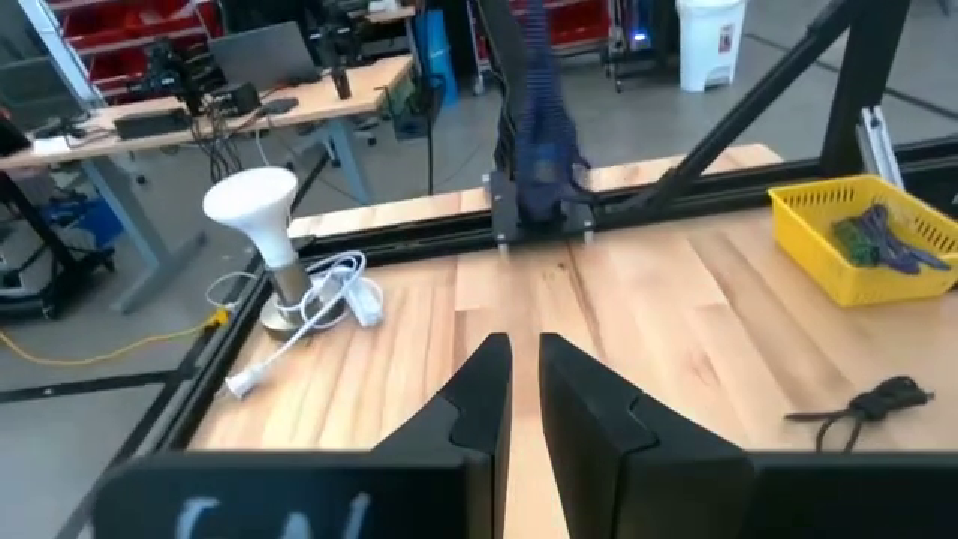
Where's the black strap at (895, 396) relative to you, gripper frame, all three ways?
29.3 cm right, 15.0 cm down, 20.6 cm forward

